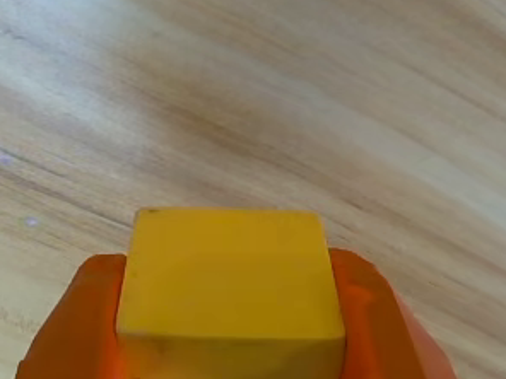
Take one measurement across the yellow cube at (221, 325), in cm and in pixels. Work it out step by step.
True size ≈ 4.0 cm
Endpoints: (117, 325), (342, 325)
Apparent size = 342 - 117 = 225 px
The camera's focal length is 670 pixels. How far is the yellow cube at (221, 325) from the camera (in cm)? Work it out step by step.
Distance from the camera = focal length * true size / apparent size = 670 * 4.0 / 225 = 11.9 cm
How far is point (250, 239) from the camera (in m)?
0.137
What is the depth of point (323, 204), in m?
0.220
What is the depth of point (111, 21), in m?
0.186
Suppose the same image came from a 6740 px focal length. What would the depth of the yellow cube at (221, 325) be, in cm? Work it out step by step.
Distance from the camera = focal length * true size / apparent size = 6740 * 4.0 / 225 = 119.8 cm
